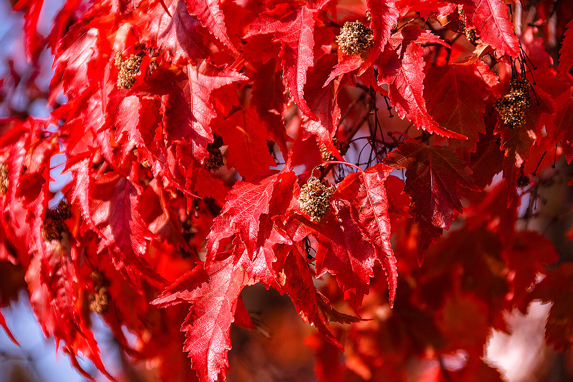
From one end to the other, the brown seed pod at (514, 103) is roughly 22 mm.
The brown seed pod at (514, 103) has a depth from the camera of 255 mm.
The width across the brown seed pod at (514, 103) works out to 14 mm.
